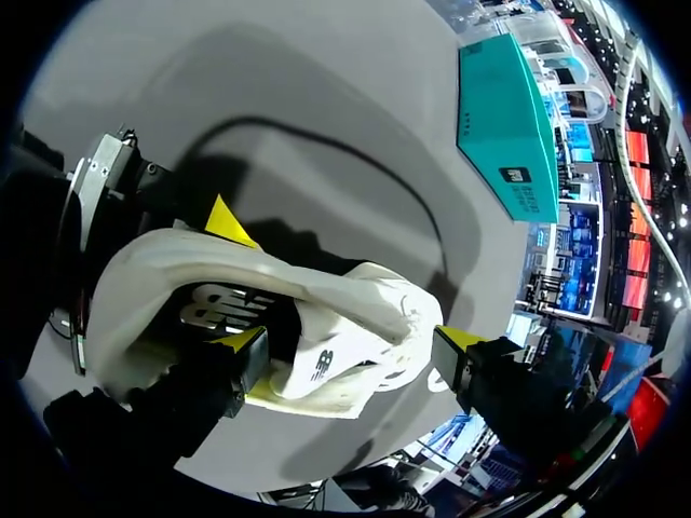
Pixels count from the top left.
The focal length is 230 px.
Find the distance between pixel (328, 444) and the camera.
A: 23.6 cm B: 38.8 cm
A: 23.6 cm
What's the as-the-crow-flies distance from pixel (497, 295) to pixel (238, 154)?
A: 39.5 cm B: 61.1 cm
B: 61.1 cm
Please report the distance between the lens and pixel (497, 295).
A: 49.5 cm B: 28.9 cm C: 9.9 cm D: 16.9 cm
A: 49.5 cm
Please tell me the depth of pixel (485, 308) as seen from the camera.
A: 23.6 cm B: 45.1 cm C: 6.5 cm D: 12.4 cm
B: 45.1 cm
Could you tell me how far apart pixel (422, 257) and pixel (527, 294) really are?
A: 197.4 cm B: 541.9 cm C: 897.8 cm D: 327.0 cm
B: 541.9 cm
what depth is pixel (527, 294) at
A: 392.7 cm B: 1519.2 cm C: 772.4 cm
A: 392.7 cm
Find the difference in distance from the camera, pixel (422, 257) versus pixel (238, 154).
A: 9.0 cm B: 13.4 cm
B: 13.4 cm
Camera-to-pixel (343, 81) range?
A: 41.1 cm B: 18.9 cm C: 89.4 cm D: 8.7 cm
B: 18.9 cm
